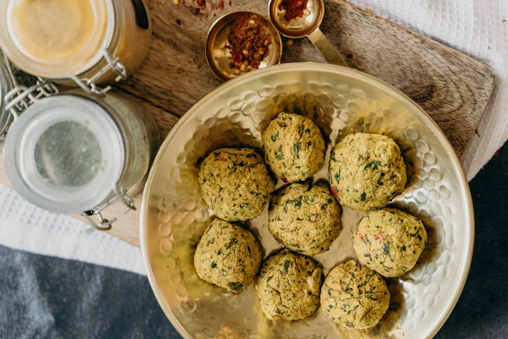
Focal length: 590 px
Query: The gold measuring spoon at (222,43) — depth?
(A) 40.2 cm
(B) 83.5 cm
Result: (A) 40.2 cm
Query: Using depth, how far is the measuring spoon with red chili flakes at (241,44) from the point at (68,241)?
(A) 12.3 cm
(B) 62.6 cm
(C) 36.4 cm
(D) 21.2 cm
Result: (D) 21.2 cm
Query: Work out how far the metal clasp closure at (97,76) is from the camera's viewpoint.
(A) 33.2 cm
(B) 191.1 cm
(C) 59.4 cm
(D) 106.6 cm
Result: (A) 33.2 cm
